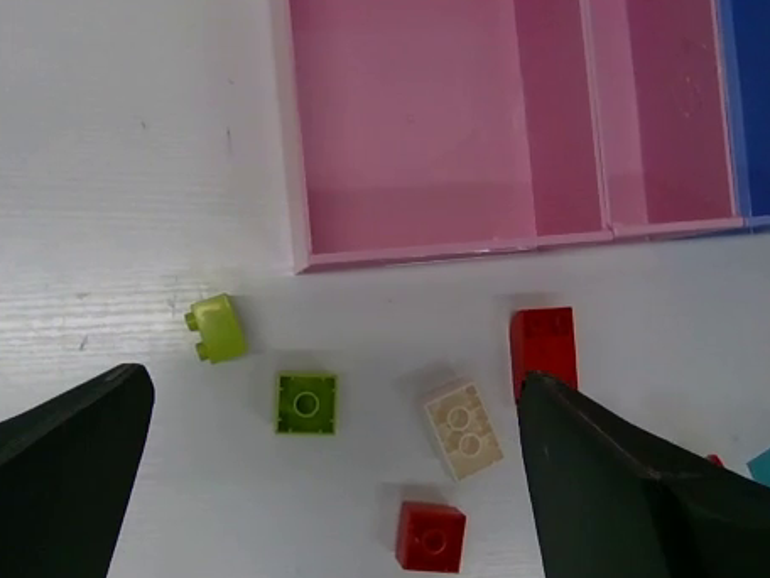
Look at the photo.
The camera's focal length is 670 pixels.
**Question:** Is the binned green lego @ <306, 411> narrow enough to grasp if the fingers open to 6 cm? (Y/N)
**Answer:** Y

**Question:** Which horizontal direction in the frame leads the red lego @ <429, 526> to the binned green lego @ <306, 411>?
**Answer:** Left

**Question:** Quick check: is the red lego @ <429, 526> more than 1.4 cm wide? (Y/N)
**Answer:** Y

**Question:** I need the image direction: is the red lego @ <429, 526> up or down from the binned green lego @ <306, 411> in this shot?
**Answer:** Down

